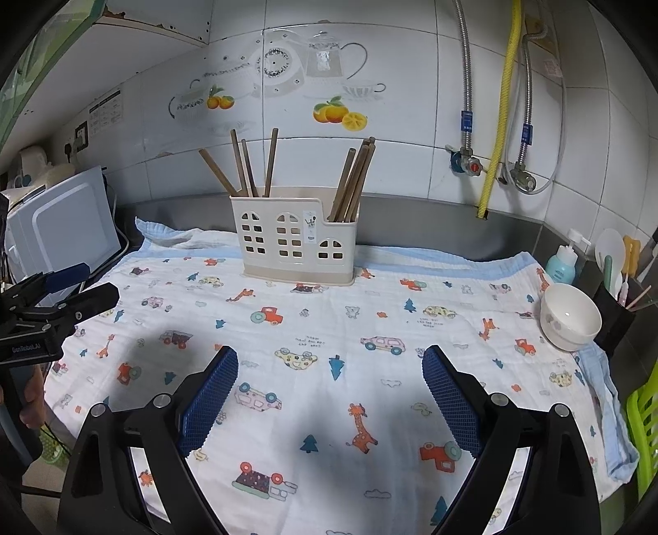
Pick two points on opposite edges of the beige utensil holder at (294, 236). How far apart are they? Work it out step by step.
Actual size ≈ 15.5 cm
Opposite edges: (293, 187), (293, 282)
Apparent size = 282 - 187 = 95 px
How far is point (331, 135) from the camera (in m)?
0.419
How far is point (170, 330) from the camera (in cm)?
30.8
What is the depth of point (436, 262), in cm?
47.4
